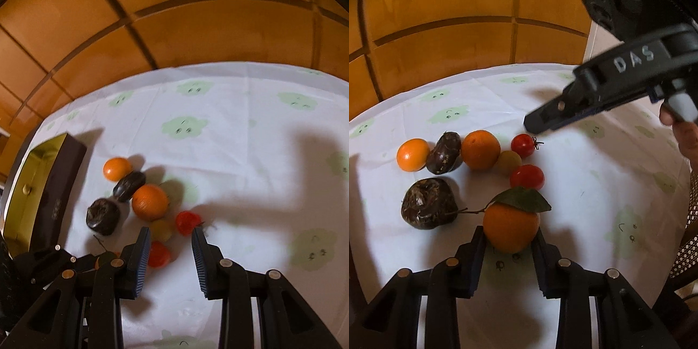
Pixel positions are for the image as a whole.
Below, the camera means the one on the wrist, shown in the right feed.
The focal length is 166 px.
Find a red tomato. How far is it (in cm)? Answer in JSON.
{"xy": [527, 177], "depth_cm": 14.1}
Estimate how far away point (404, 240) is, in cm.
11.9
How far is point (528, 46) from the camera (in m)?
0.376
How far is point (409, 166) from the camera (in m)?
0.147
